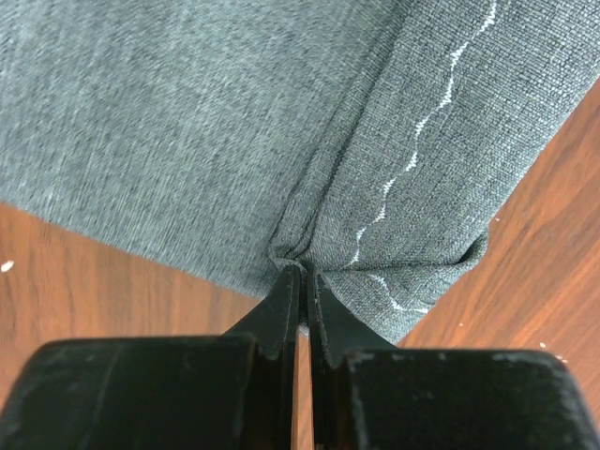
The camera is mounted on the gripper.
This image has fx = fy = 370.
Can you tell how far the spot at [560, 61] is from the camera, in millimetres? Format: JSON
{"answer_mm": 116}
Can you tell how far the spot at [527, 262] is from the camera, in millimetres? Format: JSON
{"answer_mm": 182}
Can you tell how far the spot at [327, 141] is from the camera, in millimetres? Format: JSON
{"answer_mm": 129}
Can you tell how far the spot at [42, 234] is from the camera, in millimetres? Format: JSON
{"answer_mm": 139}
